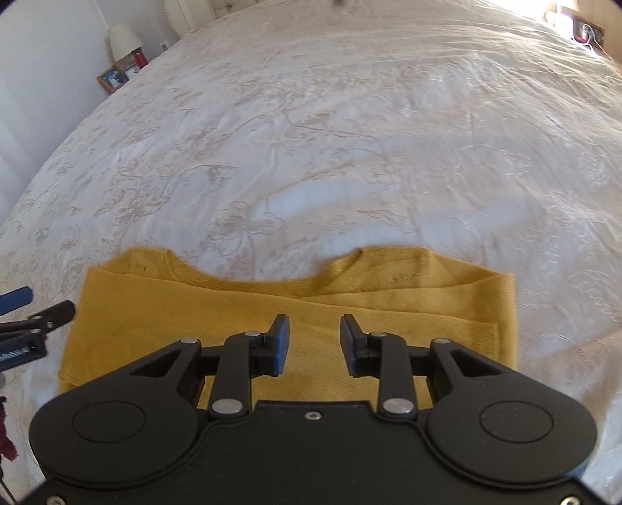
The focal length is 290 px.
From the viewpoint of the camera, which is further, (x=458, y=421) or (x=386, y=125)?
(x=386, y=125)

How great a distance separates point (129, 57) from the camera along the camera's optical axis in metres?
1.111

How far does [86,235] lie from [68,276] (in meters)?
0.065

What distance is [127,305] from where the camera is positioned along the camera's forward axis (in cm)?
23.9

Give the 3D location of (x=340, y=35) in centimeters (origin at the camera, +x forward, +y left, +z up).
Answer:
(59.6, -6.6, 57.9)

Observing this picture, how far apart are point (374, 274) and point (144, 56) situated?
1.697 meters

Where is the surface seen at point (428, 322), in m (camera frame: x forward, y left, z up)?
(0.177, -0.075, -0.044)

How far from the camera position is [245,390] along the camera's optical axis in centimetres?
6.2

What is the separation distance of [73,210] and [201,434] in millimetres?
539

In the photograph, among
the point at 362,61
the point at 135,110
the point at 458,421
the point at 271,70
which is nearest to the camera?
the point at 458,421

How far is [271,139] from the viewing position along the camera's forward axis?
329 mm

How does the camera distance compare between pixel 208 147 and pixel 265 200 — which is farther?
pixel 208 147

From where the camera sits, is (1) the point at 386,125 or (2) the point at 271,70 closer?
(1) the point at 386,125

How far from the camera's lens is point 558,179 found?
211mm

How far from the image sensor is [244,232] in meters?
0.254

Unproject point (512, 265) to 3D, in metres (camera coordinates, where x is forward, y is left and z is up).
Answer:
(0.182, -0.149, -0.008)

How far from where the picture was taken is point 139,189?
346 millimetres

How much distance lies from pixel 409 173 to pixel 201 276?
0.212 metres

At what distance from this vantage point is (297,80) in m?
0.442

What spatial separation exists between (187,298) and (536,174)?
1.166 ft

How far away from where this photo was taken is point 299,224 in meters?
0.244

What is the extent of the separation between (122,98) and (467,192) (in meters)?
1.008

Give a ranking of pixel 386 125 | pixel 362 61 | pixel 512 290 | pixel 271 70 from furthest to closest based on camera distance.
pixel 271 70 > pixel 362 61 > pixel 386 125 > pixel 512 290
